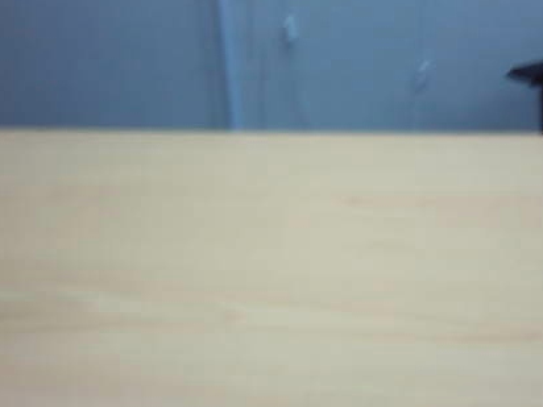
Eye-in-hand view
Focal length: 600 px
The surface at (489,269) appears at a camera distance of 46.2 centimeters.
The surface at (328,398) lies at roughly 34.1 centimeters from the camera.
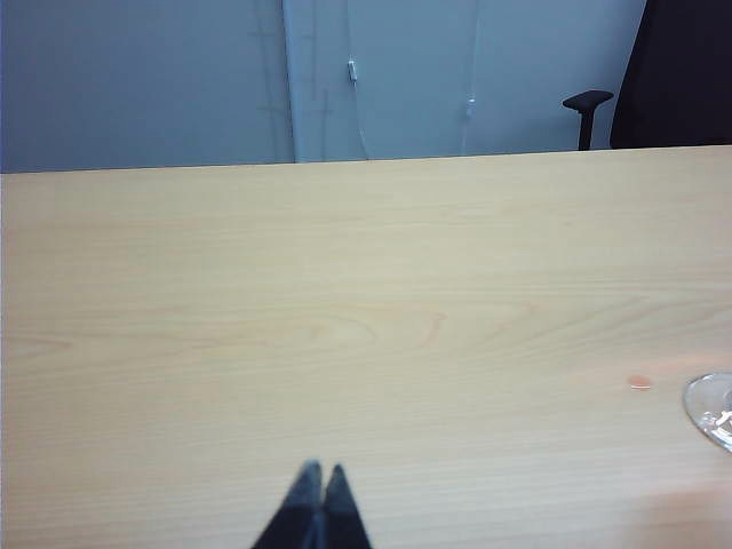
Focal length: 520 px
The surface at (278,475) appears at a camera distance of 27.7 centimeters.
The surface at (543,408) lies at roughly 31.6 centimeters from the camera.
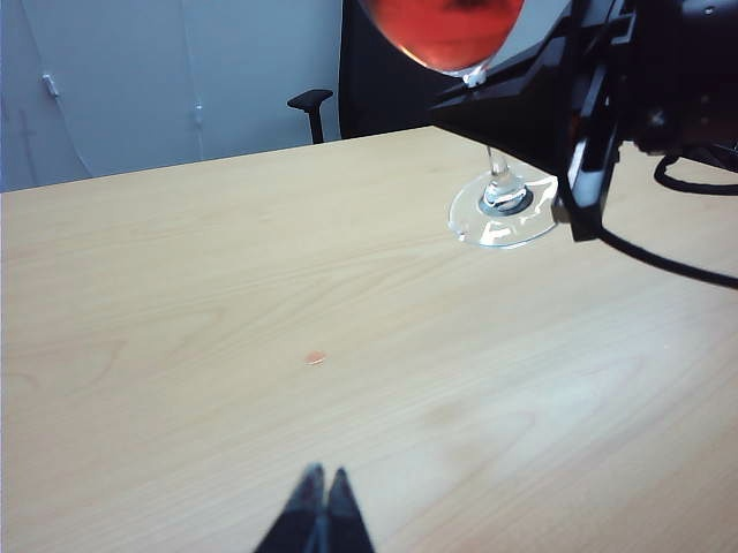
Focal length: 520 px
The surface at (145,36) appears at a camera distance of 170.0 centimeters.
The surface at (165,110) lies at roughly 183.1 centimeters from the camera.
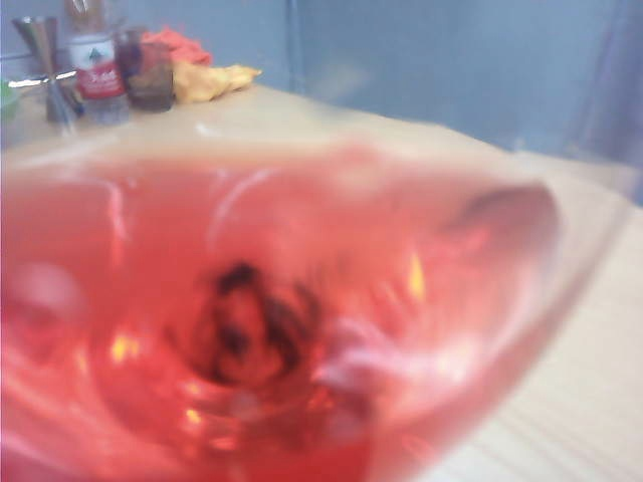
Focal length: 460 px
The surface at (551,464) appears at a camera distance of 25.0 centimeters.
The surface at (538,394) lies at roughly 29.3 centimeters from the camera.
